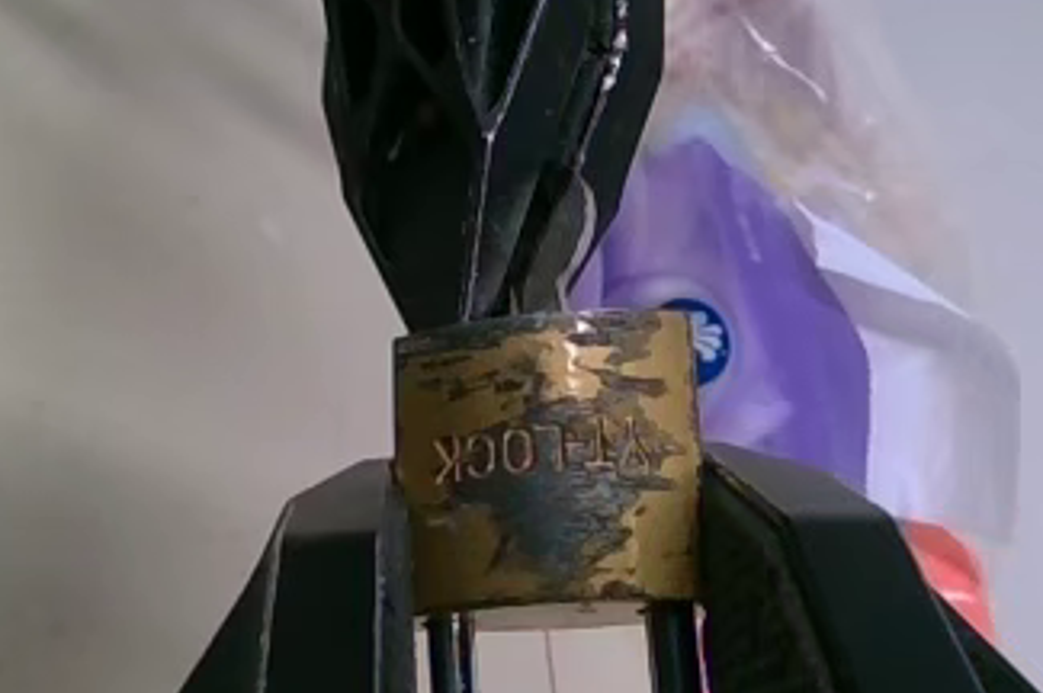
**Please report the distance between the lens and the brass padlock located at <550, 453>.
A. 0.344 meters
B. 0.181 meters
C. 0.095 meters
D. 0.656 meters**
C. 0.095 meters

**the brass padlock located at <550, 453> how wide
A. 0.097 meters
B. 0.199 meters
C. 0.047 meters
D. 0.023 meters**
D. 0.023 meters

